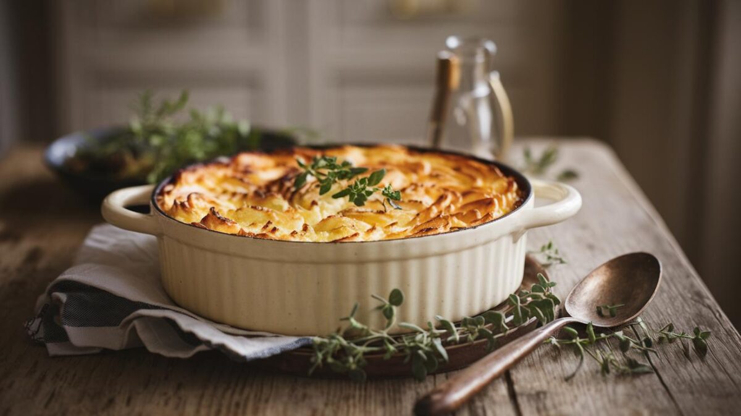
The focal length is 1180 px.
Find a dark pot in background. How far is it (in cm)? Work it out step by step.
Location: (110, 184)
Opposite edges: (48, 166), (295, 140)
Size in pixels = √((295 − 48)² + (166 − 140)²) = 248 px
True size ≈ 23.3 cm
Depth = focal length × true size ÷ size in pixels = 1180 × 23.3 ÷ 248 = 110.9 cm
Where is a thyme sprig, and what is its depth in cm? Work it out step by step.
Location: (425, 338)
Opposite edges: (312, 358), (559, 303)
Size in pixels = √((559 − 312)² + (358 − 303)²) = 253 px
True size ≈ 15.2 cm
Depth = focal length × true size ÷ size in pixels = 1180 × 15.2 ÷ 253 = 70.9 cm
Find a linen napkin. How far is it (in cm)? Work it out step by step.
Location: (133, 308)
Opposite edges: (48, 286), (308, 344)
Size in pixels = √((308 − 48)² + (344 − 286)²) = 266 px
True size ≈ 17.1 cm
Depth = focal length × true size ÷ size in pixels = 1180 × 17.1 ÷ 266 = 75.9 cm
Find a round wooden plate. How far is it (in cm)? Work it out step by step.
Location: (397, 360)
Opposite edges: (252, 365), (533, 318)
Size in pixels = √((533 − 252)² + (365 − 318)²) = 285 px
True size ≈ 17.1 cm
Depth = focal length × true size ÷ size in pixels = 1180 × 17.1 ÷ 285 = 70.8 cm
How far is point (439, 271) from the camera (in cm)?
72.9
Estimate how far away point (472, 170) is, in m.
0.881
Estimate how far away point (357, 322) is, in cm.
71.0
